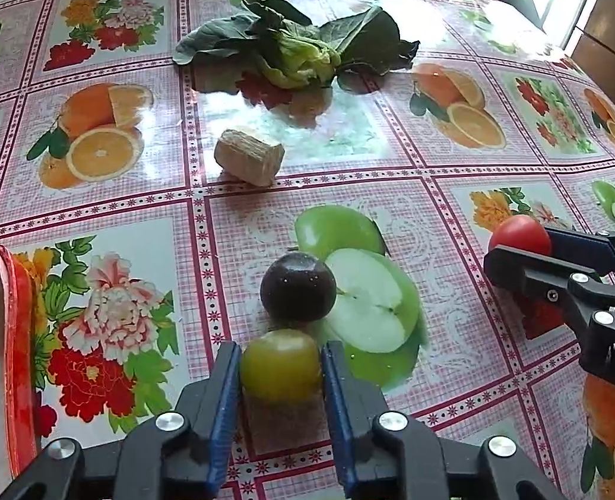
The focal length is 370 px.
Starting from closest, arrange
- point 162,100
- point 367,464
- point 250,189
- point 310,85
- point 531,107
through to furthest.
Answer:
1. point 367,464
2. point 250,189
3. point 162,100
4. point 310,85
5. point 531,107

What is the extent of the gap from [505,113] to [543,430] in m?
0.235

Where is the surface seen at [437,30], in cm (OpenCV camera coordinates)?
(12.7, -20.8, 28.7)

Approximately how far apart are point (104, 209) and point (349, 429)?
0.145m

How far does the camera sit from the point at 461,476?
0.211 feet

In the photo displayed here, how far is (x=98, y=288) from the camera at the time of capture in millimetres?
134

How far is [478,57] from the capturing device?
279 mm

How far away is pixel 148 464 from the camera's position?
6.0 centimetres

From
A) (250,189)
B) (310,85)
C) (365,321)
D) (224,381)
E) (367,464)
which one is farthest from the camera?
(310,85)

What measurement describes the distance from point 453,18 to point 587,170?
0.206 meters

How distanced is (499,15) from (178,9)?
38.7 centimetres

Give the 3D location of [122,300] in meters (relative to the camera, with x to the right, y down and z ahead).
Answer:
(-0.074, 0.020, 0.132)

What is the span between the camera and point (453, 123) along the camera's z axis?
0.231 m

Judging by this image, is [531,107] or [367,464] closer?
[367,464]

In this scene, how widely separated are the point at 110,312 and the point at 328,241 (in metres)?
0.098

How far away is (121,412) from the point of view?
10.9 cm

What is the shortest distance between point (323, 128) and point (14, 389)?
196 millimetres

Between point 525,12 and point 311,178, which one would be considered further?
point 525,12

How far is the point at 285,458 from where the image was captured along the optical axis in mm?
111

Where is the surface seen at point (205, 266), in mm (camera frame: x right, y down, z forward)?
(-42, 7, 147)

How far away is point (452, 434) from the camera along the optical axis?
12.2 centimetres

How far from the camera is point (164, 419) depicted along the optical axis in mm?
75
